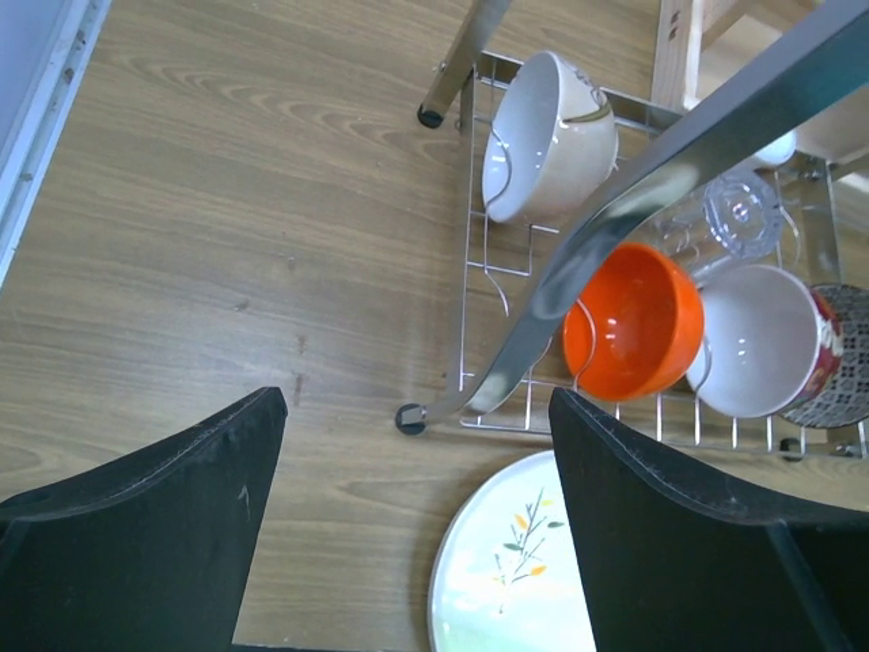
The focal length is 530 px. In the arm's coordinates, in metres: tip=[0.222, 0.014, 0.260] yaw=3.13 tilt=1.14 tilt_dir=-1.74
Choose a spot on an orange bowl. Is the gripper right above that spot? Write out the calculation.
Orange bowl: pixel (644, 306)
Going straight down, the gripper lands at: (319, 439)
Gap right in the image ≈ 0.218 m
Gap up in the image ≈ 0.093 m
Image right, in the arm's axes = (cos(yaw), sin(yaw)) = (cos(3.13), sin(3.13)) = (-1.000, 0.012)
Image up, in the arm's axes = (-sin(yaw), cos(yaw)) = (-0.012, -1.000)
Move = gap right · image right + gap up · image up = 0.218 · (-1.000, 0.012) + 0.093 · (-0.012, -1.000) = (-0.219, -0.090) m
New position = tip + move = (0.222, 0.014) + (-0.219, -0.090) = (0.003, -0.076) m
Length of the move = √((-0.219)² + (-0.090)²) = 0.237 m
Lined up (within 0.02 m)? 0.237 ≥ 0.02, so no
